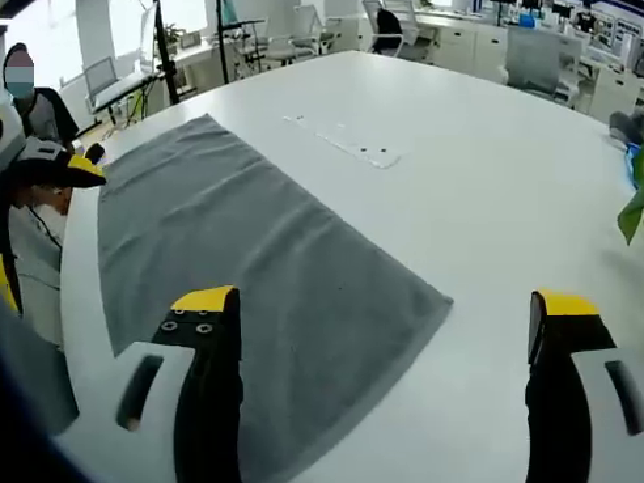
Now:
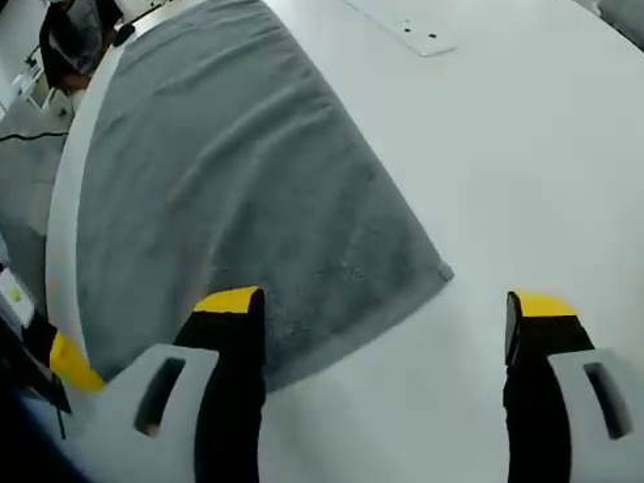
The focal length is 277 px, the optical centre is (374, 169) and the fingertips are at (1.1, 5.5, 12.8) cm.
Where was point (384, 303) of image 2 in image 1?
[414, 331]
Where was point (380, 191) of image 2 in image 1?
[387, 265]
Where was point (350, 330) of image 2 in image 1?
[393, 365]
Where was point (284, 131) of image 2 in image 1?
[306, 242]
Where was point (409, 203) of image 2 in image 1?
[408, 267]
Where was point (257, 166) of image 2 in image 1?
[297, 270]
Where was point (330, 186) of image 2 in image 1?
[353, 271]
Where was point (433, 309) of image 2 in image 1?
[446, 328]
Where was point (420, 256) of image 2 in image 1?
[428, 295]
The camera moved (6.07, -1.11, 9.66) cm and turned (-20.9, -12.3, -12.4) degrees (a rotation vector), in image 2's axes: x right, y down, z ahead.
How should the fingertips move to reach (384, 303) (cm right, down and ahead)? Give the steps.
Match in image 1: (414, 331)
Lens distortion: too large to triangulate
Depth by eye ≈ 15.0 cm
Right of the camera ≈ 0.6 cm
Down from the camera ≈ 7.9 cm
From the fingertips = (right, down, depth) − fingertips = (0.6, 7.9, 15.0) − (1.1, 5.5, 12.8) = (-0.5, 2.4, 2.2) cm
If I closed now, would that point be between the fingertips? no
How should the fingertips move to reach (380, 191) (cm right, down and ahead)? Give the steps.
Match in image 1: (387, 265)
Lens distortion: small
With the camera's turn undone = (387, 265) rotated by (20.9, 12.3, 12.4) degrees = (436, 169)
Shift in x = 436 − 380 = 56 px
Pixels from centre = 436 − 374 = 62 px
Depth = (focal length × move right − pixels from centre × move ahead) / shift = (277 × 6.07 − 62 × 9.66) / 56 = (1681.39 − 598.92) / 56 = 1082.47 / 56 = 19.3 cm
Right of the camera = (x − centre x) × depth / focal length = (380 − 374) × 19.3 / 277 = 0.4 cm
Down from the camera = (y − centre y) × depth / focal length = (191 − 169) × 19.3 / 277 = 1.5 cm
From the fingertips = (right, down, depth) − fingertips = (0.4, 1.5, 19.3) − (1.1, 5.5, 12.8) = (-0.7, -4.0, 6.5) cm
If I closed now, would that point be between the fingertips? no
